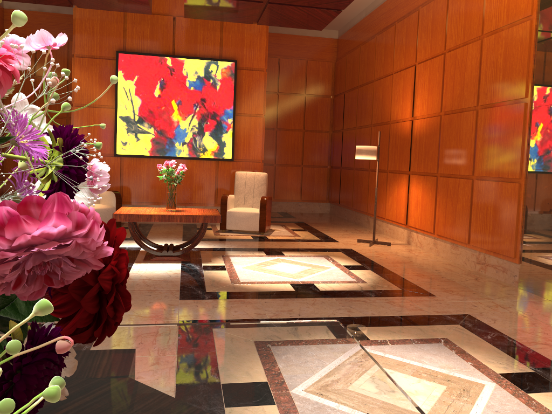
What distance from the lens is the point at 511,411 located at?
2.34m

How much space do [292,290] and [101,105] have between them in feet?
17.3

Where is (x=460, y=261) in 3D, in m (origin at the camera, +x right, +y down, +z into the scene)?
(2.25, 0.89, 5.81)

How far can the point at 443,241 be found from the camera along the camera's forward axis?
6197 millimetres

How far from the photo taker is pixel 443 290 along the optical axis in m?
4.57

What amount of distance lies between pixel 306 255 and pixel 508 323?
270 centimetres

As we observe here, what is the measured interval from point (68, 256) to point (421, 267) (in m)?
5.62

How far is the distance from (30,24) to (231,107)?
4824 millimetres

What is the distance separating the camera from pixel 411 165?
23.1 feet

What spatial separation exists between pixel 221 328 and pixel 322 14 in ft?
20.8

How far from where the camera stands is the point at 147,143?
804 centimetres

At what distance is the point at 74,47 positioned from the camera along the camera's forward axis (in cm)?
781

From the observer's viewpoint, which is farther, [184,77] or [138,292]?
[184,77]

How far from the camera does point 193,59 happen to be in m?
8.08

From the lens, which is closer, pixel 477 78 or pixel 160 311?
pixel 160 311

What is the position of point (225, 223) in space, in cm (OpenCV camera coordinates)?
(-81, 57, 755)

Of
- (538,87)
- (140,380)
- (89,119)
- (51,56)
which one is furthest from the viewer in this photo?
(89,119)

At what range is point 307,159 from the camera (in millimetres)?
10880

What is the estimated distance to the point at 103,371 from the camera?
3.10 ft

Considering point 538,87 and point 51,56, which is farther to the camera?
point 538,87

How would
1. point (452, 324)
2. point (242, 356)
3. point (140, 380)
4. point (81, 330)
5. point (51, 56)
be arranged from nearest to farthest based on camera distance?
point (81, 330) → point (51, 56) → point (140, 380) → point (242, 356) → point (452, 324)

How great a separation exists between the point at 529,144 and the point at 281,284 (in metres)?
2.78

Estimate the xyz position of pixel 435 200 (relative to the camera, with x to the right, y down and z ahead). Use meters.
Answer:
(2.13, 0.16, 6.35)
